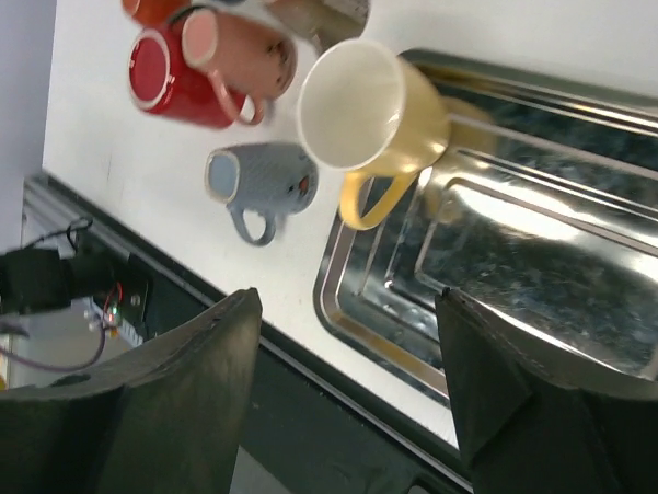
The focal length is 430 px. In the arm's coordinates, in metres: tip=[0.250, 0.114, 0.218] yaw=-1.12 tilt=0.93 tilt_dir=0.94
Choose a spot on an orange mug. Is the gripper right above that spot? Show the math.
Orange mug: pixel (239, 52)
Spot straight below the gripper: (495, 250)
Error right in the image ≈ -0.199 m
Error up in the image ≈ 0.164 m
Image right, in the arm's axes = (cos(yaw), sin(yaw)) = (cos(-1.12), sin(-1.12)) = (0.436, -0.900)
Image up, in the arm's axes = (-sin(yaw), cos(yaw)) = (0.900, 0.436)
Move = error right * image right + error up * image up = -0.199 * (0.436, -0.900) + 0.164 * (0.900, 0.436) = (0.061, 0.251) m
New position = tip + move = (0.250, 0.114) + (0.061, 0.251) = (0.311, 0.365) m
Distance to move = sqrt(0.061^2 + 0.251^2) = 0.258 m
Lined up (within 0.02 m)? 0.258 >= 0.02, so no
